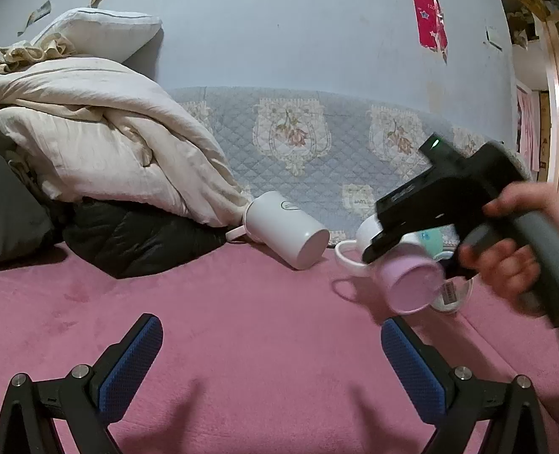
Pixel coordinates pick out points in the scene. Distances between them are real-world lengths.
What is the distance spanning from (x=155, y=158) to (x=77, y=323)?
264mm

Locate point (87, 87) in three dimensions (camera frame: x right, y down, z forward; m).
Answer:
(-0.273, -0.207, 0.257)

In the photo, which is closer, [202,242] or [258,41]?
[202,242]

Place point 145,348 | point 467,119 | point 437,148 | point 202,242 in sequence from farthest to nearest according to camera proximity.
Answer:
point 467,119 > point 202,242 > point 437,148 > point 145,348

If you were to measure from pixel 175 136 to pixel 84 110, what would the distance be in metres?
0.154

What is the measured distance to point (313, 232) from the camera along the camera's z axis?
348 mm

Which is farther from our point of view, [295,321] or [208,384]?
[295,321]

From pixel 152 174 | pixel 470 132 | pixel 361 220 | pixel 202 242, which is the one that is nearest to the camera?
pixel 152 174

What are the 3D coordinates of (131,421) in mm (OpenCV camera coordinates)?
(-89, 118, 105)

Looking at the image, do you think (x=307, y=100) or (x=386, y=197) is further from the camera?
(x=307, y=100)

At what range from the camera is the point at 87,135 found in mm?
260

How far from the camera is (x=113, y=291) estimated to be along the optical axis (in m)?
0.264

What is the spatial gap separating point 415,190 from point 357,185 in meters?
0.437

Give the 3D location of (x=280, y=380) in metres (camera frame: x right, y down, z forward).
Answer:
(0.002, 0.111, 0.165)

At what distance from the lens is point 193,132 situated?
377mm

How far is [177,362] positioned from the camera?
166mm

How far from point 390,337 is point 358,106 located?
25.25 inches

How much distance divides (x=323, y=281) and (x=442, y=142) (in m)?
0.230

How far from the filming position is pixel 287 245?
0.357 m

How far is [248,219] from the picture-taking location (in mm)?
402

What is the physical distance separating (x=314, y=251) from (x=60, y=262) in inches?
14.48

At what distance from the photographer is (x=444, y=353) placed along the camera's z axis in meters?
0.212

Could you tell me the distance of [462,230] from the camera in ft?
0.583
